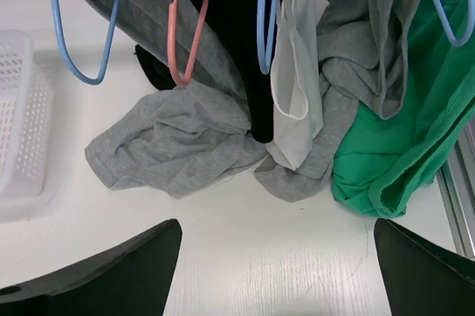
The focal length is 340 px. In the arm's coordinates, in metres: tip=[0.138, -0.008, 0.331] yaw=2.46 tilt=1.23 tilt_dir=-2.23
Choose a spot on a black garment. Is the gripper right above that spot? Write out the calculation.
Black garment: pixel (231, 9)
Going straight down, the gripper lands at: (294, 283)
Error right in the picture ≈ -0.041 m
Error up in the picture ≈ 0.190 m
Picture right, in the arm's axes = (cos(yaw), sin(yaw)) = (cos(2.46), sin(2.46)) = (-0.777, 0.630)
Picture up, in the arm's axes = (-sin(yaw), cos(yaw)) = (-0.630, -0.777)
Move = error right × picture right + error up × picture up = -0.041 × (-0.777, 0.630) + 0.190 × (-0.630, -0.777) = (-0.088, -0.173) m
Target = tip + move = (0.138, -0.008) + (-0.088, -0.173) = (0.050, -0.181) m
Distance to move = √((-0.088)² + (-0.173)²) = 0.194 m
Lined up (within 0.02 m)? 0.194 ≥ 0.02, so no
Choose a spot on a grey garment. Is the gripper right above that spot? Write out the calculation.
Grey garment: pixel (183, 139)
Going straight down, the gripper lands at: (294, 283)
Error right in the picture ≈ -0.162 m
Error up in the picture ≈ 0.208 m
Picture right, in the arm's axes = (cos(yaw), sin(yaw)) = (cos(2.46), sin(2.46)) = (-0.777, 0.630)
Picture up, in the arm's axes = (-sin(yaw), cos(yaw)) = (-0.630, -0.777)
Move = error right × picture right + error up × picture up = -0.162 × (-0.777, 0.630) + 0.208 × (-0.630, -0.777) = (-0.005, -0.264) m
Target = tip + move = (0.138, -0.008) + (-0.005, -0.264) = (0.133, -0.272) m
Distance to move = √((-0.005)² + (-0.264)²) = 0.264 m
Lined up (within 0.02 m)? 0.264 ≥ 0.02, so no
